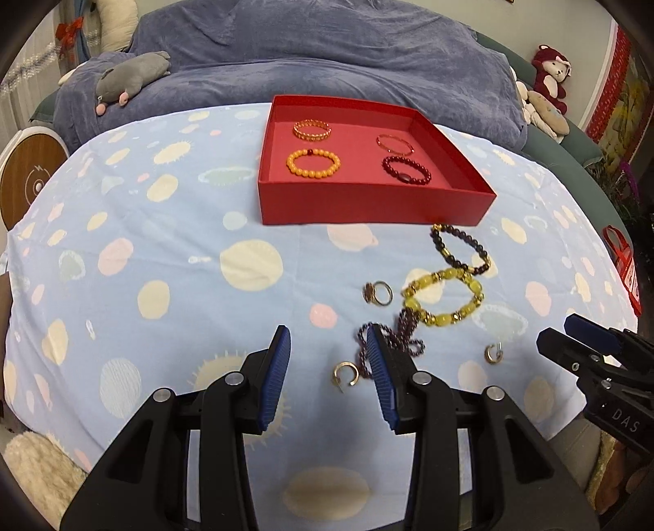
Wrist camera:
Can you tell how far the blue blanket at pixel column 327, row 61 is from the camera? 86.4 cm
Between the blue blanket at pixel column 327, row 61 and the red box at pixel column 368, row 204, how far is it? 108.5 cm
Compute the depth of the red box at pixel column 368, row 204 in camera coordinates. 21.5 cm
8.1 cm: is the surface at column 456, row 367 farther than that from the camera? Yes
